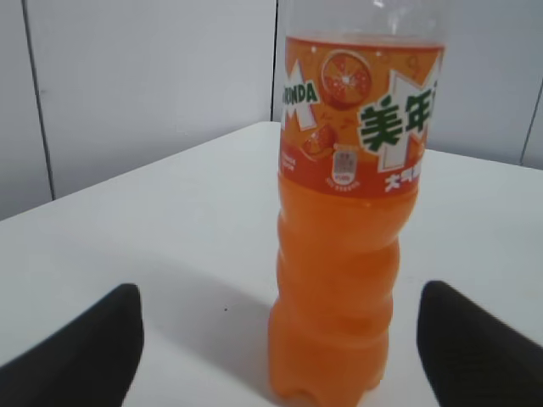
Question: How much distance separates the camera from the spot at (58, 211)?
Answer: 15.5 inches

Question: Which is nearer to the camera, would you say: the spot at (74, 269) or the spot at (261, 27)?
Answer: The spot at (74, 269)

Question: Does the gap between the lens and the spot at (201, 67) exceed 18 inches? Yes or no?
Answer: Yes

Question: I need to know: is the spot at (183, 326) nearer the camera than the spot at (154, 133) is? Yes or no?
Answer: Yes

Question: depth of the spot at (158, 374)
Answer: 9.7 inches

